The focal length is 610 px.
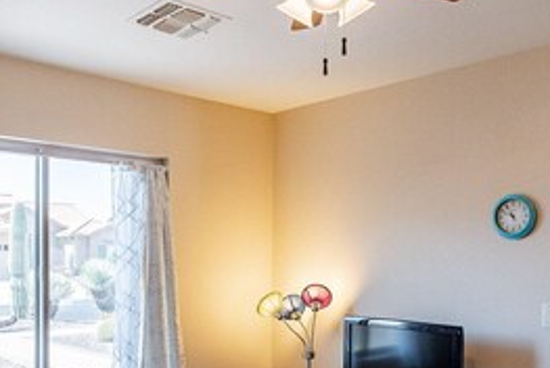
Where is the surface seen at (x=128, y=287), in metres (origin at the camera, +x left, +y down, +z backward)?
(0.95, 0.68, -3.87)

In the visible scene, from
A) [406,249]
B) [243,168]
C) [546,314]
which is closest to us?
[546,314]

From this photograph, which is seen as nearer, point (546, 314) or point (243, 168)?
point (546, 314)

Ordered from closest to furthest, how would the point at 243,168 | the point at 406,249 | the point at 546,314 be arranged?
1. the point at 546,314
2. the point at 406,249
3. the point at 243,168

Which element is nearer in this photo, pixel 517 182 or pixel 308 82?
pixel 517 182

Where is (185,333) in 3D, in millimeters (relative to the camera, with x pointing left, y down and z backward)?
(627, 1051, -4138)

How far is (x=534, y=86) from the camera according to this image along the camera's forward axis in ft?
11.2

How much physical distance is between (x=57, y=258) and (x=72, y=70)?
1153 mm

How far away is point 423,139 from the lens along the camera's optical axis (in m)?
3.89

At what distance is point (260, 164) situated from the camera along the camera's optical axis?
4.75 m

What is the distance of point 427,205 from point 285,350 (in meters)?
1.60

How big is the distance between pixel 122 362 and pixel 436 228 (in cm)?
214

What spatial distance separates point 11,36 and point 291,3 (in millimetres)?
1801

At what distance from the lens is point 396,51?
3.48 m

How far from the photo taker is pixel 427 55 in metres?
3.55

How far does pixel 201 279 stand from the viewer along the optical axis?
168 inches

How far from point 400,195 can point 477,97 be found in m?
0.75

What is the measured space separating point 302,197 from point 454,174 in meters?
1.25

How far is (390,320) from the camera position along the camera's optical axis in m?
3.60

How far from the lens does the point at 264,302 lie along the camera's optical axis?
4.22 m

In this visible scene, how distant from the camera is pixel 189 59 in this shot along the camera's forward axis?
361 centimetres

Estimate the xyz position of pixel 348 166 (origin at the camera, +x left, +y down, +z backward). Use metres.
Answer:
(-0.51, -0.11, -4.30)
